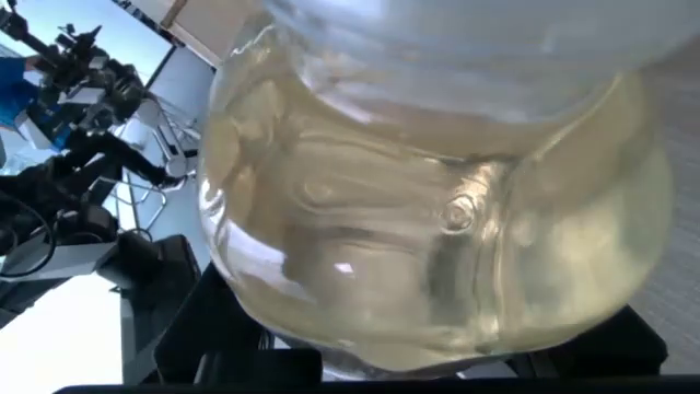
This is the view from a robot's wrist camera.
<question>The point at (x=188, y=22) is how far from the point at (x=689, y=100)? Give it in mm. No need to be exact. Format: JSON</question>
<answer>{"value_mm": 806}</answer>
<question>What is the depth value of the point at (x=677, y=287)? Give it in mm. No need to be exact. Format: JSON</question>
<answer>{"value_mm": 272}</answer>
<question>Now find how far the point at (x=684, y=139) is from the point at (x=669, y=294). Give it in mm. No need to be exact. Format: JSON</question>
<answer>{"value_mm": 140}</answer>
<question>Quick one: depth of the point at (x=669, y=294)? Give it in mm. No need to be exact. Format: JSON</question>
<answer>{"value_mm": 272}</answer>
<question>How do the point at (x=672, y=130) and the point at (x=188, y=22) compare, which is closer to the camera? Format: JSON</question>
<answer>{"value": "point at (x=672, y=130)"}</answer>
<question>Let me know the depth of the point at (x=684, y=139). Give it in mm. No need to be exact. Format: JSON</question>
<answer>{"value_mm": 311}</answer>
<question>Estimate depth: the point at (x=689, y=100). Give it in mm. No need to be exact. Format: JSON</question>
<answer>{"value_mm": 322}</answer>
